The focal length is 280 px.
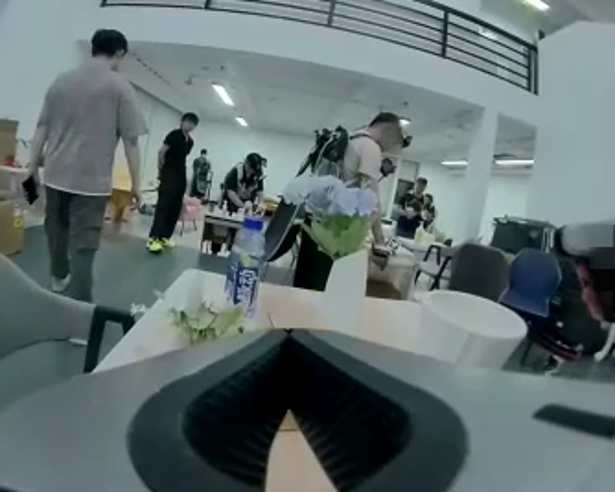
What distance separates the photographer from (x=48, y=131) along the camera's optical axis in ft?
3.356

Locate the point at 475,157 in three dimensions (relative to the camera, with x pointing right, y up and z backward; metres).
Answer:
(2.162, 1.042, -3.135)

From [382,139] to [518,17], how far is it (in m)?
5.624

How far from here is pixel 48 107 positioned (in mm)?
977

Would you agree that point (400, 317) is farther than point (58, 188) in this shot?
No

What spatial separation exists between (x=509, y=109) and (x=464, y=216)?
1564mm

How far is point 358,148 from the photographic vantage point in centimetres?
138.0

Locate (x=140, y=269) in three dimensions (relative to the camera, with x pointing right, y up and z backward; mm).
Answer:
(-1589, -280, -2433)

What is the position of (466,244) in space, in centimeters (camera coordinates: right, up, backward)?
(118.0, -1.8, -194.7)

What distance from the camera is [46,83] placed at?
6.750ft

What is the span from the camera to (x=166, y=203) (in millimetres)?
3031

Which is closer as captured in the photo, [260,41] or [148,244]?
[260,41]

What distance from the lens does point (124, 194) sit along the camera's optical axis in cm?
372.0

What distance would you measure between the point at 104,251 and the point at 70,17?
293.7 cm

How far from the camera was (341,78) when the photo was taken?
3.072m

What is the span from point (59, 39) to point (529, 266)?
17.627 feet

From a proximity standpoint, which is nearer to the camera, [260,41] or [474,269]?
[474,269]

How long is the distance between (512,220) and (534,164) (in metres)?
1.117

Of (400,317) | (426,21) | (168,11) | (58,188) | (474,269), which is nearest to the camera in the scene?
(400,317)

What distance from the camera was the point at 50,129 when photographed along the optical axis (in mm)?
1016

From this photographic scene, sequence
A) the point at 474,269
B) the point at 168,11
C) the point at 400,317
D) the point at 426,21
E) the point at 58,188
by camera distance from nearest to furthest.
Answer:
the point at 400,317, the point at 58,188, the point at 474,269, the point at 168,11, the point at 426,21

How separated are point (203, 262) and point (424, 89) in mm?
3319

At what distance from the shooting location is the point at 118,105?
43.33 inches
